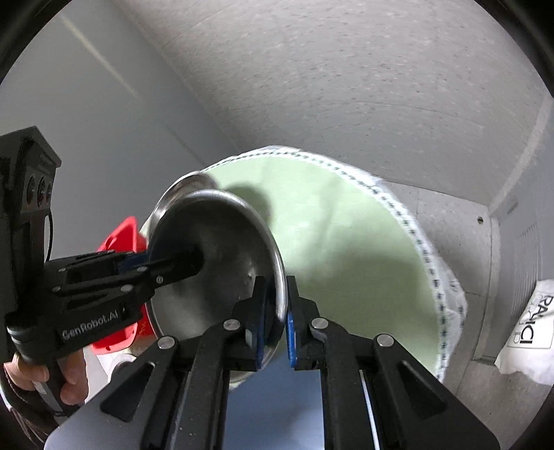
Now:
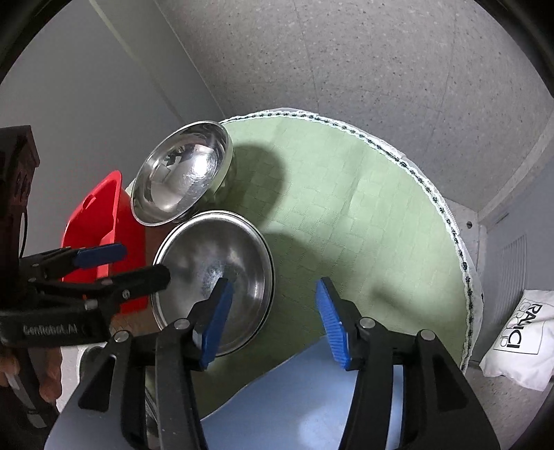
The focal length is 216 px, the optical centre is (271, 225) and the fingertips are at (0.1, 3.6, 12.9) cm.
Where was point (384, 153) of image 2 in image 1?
[356, 183]
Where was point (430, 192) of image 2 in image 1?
[401, 216]
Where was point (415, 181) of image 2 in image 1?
[385, 207]
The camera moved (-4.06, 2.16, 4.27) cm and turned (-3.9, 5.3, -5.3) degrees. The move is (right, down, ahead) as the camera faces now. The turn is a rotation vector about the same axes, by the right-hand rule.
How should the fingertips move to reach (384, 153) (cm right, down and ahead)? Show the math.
In image 1: (356, 183)
Lens distortion: too large to triangulate
Depth ≈ 21.2 cm
Right of the camera ≈ 12.9 cm
Down from the camera ≈ -8.3 cm
Offset = (right, down, depth) - fingertips = (12.9, -8.3, 21.2) - (0.1, 3.6, 12.9) = (12.8, -11.9, 8.3) cm
If I closed now, would that point be between the fingertips? no
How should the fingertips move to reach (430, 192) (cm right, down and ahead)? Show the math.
In image 1: (401, 216)
Lens distortion: too large to triangulate
Depth ≈ 17.8 cm
Right of the camera ≈ 16.6 cm
Down from the camera ≈ -3.4 cm
Offset = (right, down, depth) - fingertips = (16.6, -3.4, 17.8) - (0.1, 3.6, 12.9) = (16.5, -7.0, 4.9) cm
If I closed now, would that point be between the fingertips? no
